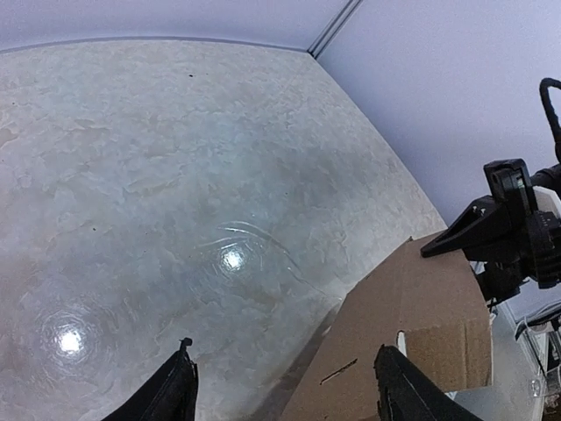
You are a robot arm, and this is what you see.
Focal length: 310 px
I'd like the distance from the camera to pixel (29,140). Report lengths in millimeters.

About 275 mm.

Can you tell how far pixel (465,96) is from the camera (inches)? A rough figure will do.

About 25 in.

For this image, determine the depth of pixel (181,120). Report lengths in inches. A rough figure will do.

About 17 in.

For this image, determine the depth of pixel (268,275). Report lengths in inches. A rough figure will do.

About 14 in.

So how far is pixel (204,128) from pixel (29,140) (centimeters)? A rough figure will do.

About 25 cm.

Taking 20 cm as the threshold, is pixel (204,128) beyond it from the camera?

Yes.

